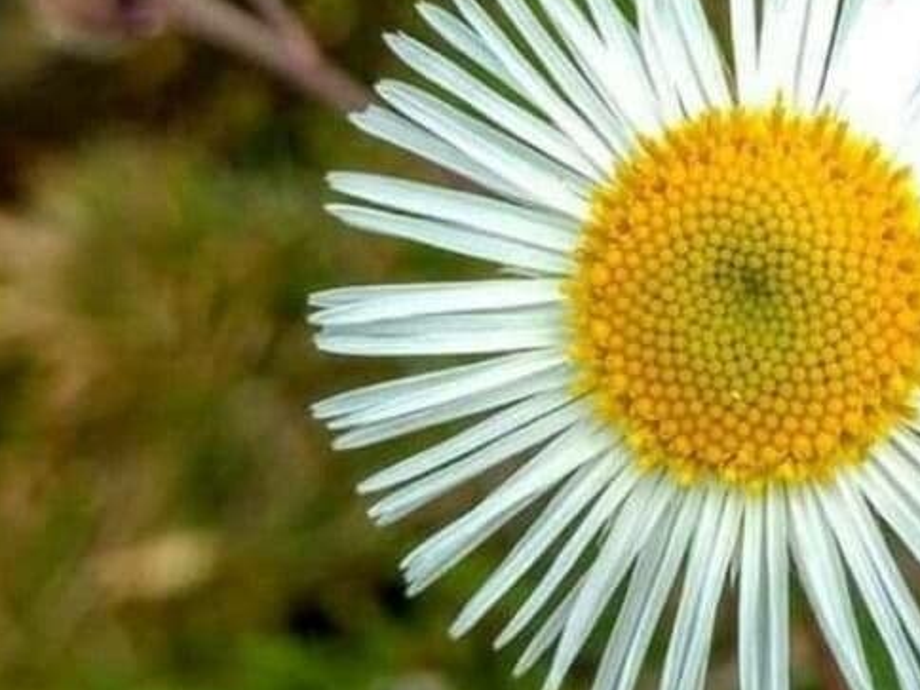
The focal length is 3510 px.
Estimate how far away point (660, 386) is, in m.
0.12
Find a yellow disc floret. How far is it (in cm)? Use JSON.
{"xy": [757, 295], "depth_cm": 11.8}
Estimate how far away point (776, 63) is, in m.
0.12
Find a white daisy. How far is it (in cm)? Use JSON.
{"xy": [776, 287], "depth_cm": 11.8}
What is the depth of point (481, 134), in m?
0.12
